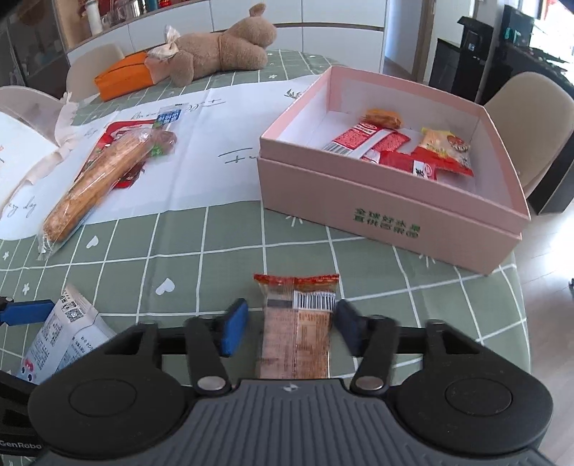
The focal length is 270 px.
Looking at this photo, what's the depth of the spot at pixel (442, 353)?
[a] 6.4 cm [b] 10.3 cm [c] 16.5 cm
a
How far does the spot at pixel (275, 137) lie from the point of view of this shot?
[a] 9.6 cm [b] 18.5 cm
b
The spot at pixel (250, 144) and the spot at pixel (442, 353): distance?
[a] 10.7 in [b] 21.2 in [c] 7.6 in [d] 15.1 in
a
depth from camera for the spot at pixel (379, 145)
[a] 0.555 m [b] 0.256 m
b
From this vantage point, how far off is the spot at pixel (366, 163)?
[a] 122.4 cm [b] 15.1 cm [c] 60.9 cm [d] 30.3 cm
b
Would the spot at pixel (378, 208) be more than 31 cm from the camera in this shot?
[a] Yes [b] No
b
